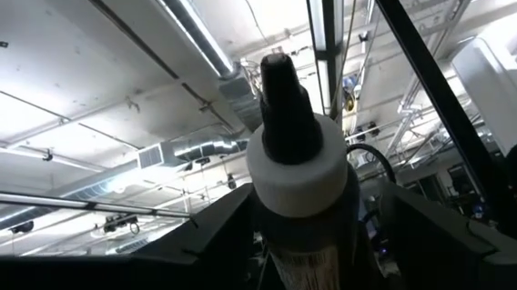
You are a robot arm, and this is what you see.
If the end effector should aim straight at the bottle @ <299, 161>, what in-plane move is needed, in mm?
left 9; up 25
